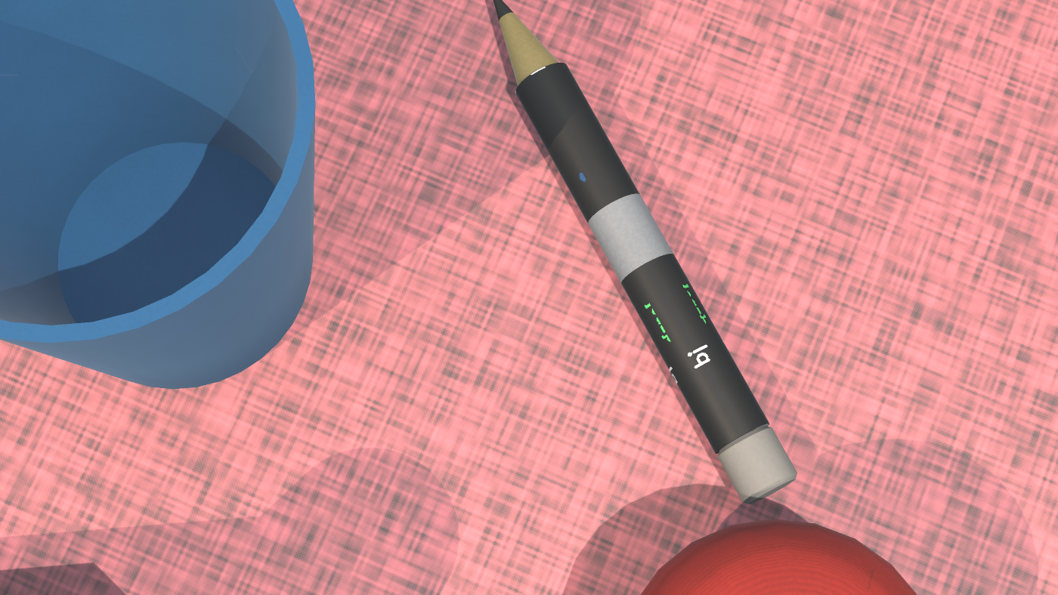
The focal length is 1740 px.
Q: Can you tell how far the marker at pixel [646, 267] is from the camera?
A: I'd say 38.0 cm.
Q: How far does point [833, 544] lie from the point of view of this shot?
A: Maybe 33.1 cm.
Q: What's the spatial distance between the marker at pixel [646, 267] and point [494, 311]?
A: Somewhere around 3.7 cm.
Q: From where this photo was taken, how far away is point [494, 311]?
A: Approximately 39.2 cm.
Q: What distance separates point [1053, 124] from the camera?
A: 40.2 cm from the camera.
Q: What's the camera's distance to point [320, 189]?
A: Maybe 40.0 cm.
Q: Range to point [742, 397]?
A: Close to 37.4 cm.
